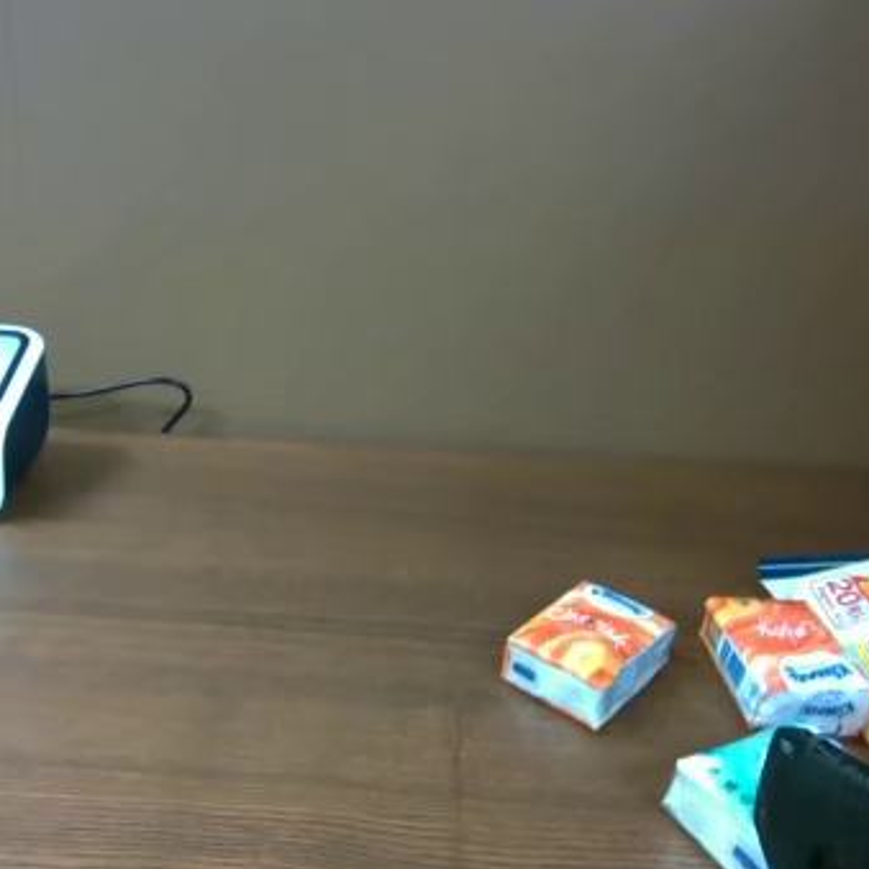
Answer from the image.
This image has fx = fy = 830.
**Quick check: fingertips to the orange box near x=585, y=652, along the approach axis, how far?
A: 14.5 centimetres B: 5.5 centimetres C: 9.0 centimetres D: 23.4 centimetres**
D

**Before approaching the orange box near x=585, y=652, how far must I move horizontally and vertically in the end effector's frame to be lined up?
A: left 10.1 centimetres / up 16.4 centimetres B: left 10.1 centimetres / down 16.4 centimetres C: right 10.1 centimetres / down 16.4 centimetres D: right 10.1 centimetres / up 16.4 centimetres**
C

